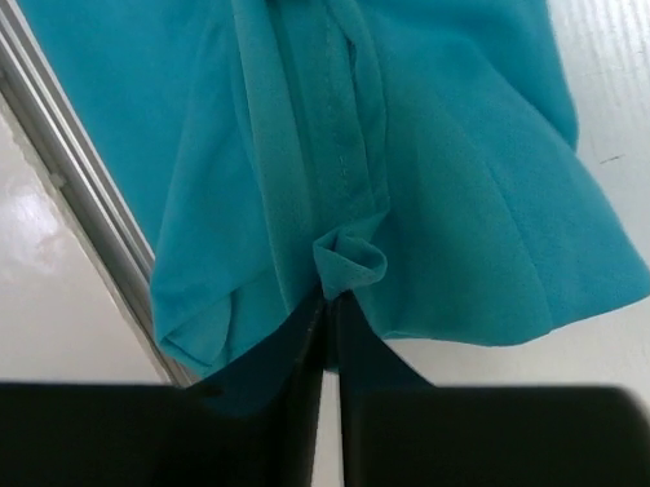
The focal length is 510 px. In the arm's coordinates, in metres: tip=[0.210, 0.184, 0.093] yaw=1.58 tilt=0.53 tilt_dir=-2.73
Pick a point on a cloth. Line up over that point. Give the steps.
Cloth: at (330, 103)
Where the gripper would land: (367, 229)
Error right in the image ≈ -0.015 m
Error up in the image ≈ 0.047 m
Image right, in the arm's axes = (cos(yaw), sin(yaw)) = (cos(1.58), sin(1.58)) = (-0.009, 1.000)
Image up, in the arm's axes = (-sin(yaw), cos(yaw)) = (-1.000, -0.009)
Move = error right * image right + error up * image up = -0.015 * (-0.009, 1.000) + 0.047 * (-1.000, -0.009) = (-0.047, -0.015) m
Target = tip + move = (0.210, 0.184) + (-0.047, -0.015) = (0.163, 0.169) m
Distance to move = sqrt((-0.047)^2 + (-0.015)^2) = 0.049 m
Lined up before moving (within 0.02 m)? 0.049 >= 0.02, so no
